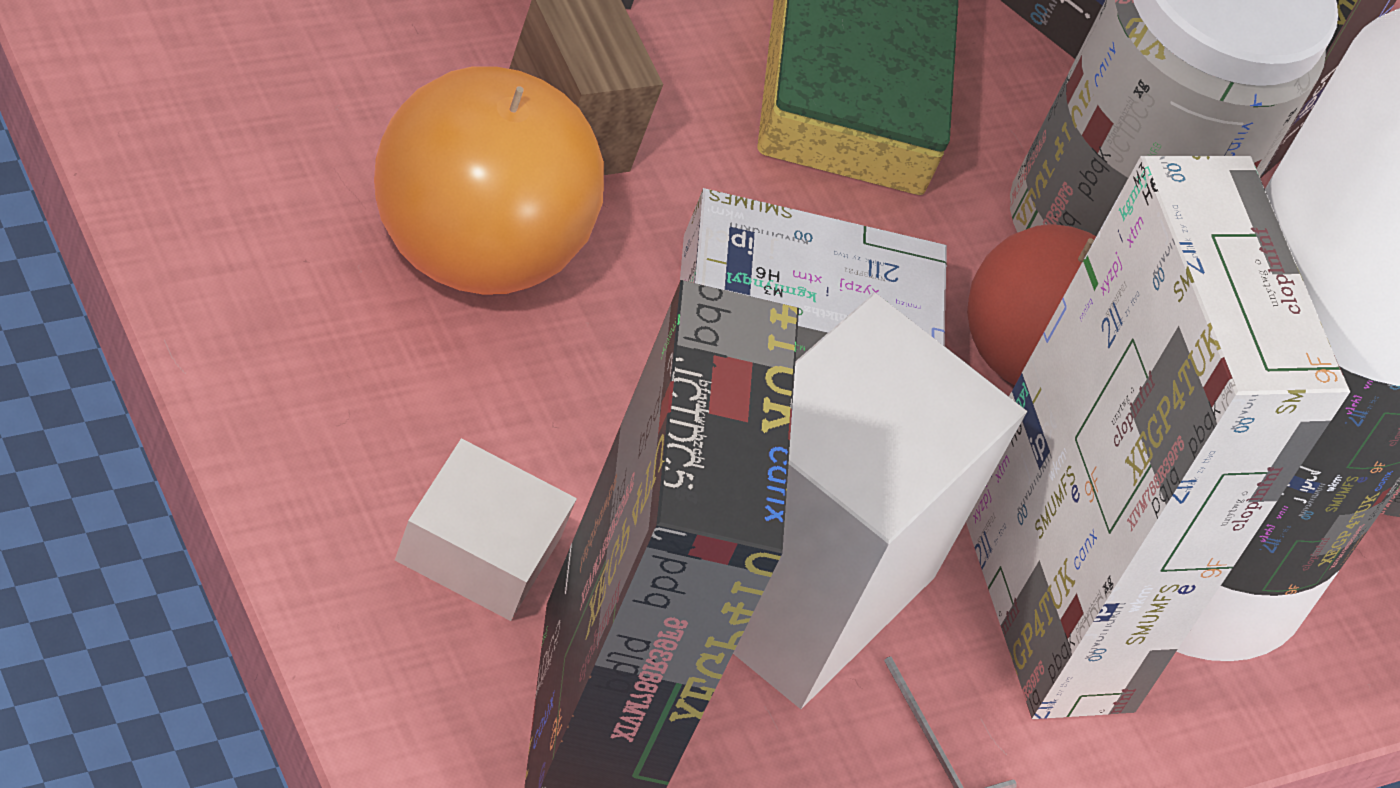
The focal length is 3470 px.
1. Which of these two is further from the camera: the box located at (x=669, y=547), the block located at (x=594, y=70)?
block
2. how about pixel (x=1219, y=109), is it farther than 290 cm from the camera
No.
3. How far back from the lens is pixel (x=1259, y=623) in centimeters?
117.3
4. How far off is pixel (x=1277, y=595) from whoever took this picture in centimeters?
116.0
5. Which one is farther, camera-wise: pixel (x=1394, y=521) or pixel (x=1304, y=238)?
pixel (x=1394, y=521)
